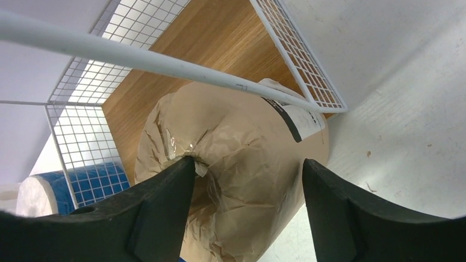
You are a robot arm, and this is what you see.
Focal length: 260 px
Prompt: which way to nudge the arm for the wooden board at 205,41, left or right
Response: Left

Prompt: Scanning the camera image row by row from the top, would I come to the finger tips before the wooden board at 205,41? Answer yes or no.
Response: No

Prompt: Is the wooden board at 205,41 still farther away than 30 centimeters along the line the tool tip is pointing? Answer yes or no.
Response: No

